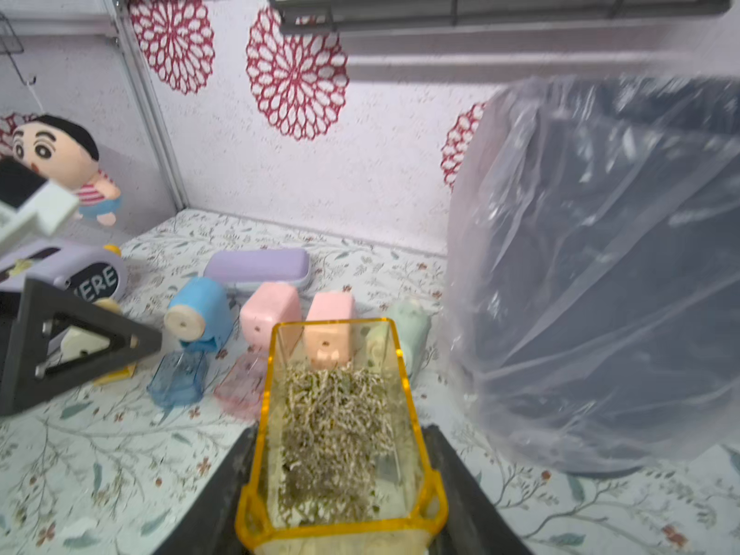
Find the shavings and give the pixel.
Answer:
(334,432)

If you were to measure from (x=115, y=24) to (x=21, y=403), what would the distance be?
29.62 inches

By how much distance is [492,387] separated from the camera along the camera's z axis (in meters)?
0.298

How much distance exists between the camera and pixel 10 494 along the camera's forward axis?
27.0 cm

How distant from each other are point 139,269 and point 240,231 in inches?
8.08

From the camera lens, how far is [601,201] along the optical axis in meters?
0.185

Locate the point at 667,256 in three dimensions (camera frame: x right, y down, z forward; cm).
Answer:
(15.4, -1.0, 17.8)

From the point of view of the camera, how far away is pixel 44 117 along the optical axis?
0.456 metres

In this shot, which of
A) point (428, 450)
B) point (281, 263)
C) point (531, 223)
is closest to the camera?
point (428, 450)

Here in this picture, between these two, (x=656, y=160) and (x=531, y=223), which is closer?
(x=656, y=160)

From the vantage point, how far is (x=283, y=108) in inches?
23.09

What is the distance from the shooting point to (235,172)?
698 mm

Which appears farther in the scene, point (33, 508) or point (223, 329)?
point (223, 329)

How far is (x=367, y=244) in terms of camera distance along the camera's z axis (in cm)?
63.3

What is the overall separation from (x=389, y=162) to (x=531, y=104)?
1.320ft

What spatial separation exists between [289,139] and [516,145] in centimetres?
51.6

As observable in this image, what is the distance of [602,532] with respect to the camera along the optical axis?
288mm

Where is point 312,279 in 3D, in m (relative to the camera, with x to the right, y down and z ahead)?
(-0.105, 0.002, 0.544)
